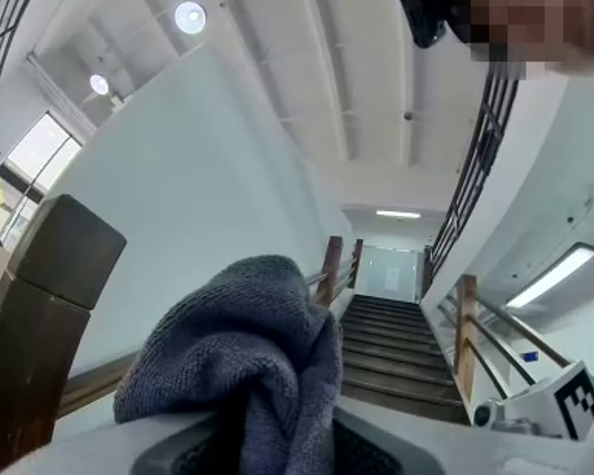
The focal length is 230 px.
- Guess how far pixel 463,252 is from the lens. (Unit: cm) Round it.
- About 208 centimeters.
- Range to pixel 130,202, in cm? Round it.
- About 54 centimeters.
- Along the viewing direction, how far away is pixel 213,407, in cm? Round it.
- About 7 centimeters.
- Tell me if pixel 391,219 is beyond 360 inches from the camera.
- Nope.
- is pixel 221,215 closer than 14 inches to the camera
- Nope.
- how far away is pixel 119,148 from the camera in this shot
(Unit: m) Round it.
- About 0.50 meters.
